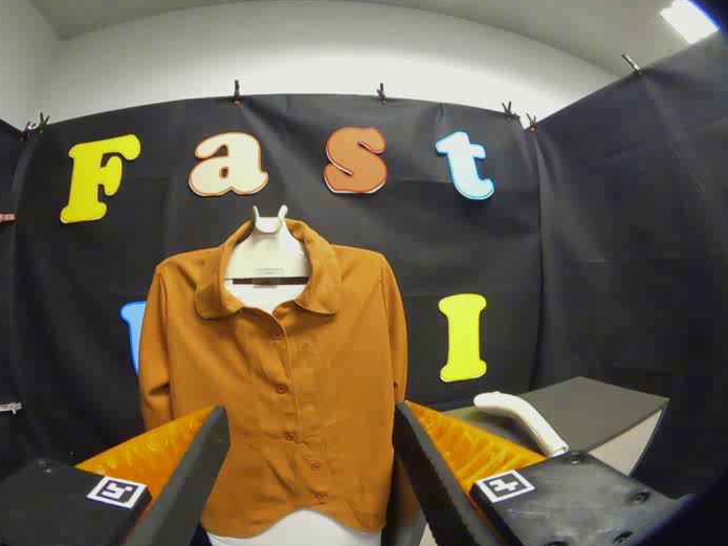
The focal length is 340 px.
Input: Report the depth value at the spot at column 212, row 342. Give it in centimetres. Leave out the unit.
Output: 47.5
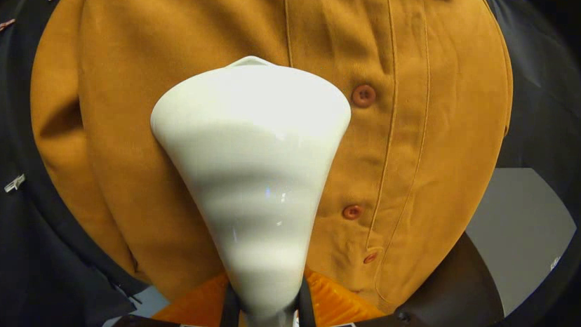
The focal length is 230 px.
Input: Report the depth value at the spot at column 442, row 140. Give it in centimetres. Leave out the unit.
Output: 15.3
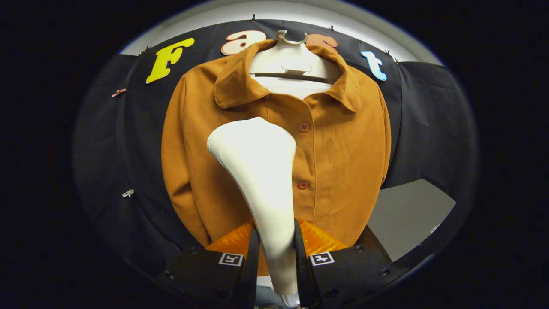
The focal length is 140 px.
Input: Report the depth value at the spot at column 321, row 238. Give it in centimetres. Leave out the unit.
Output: 9.2
